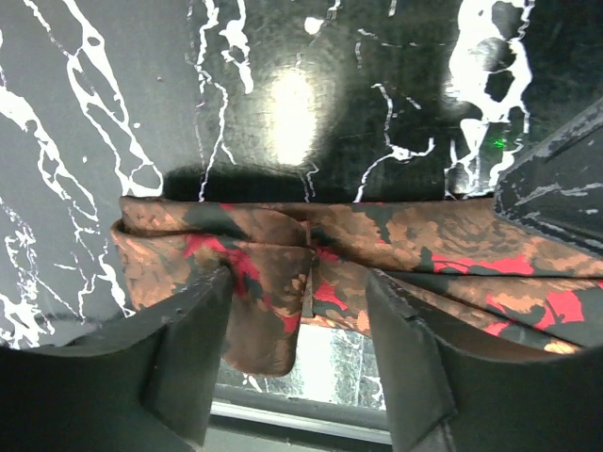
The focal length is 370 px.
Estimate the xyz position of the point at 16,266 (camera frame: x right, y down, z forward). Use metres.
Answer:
(-0.186, 0.024, 0.235)

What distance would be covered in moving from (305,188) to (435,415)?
0.10 metres

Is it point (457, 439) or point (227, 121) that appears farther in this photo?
point (227, 121)

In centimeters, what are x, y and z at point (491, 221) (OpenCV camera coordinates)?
(7.3, -0.3, 14.2)

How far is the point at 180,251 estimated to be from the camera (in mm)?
147

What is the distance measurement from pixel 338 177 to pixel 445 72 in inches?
2.19

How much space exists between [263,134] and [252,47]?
3.4 cm

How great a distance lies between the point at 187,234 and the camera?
14.7 centimetres

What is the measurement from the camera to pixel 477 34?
12.3 centimetres

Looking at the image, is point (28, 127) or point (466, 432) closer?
point (466, 432)

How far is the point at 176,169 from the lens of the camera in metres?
0.17

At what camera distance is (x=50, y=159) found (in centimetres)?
19.1

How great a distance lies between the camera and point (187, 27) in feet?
0.48

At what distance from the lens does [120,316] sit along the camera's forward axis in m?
0.23

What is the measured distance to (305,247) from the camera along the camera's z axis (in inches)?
5.87

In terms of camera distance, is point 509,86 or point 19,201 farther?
point 19,201

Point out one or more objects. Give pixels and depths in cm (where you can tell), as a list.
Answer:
- black marbled desk (114,76): 16.2 cm
- dark brown tie (424,236)

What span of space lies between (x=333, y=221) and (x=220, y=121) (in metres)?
0.07
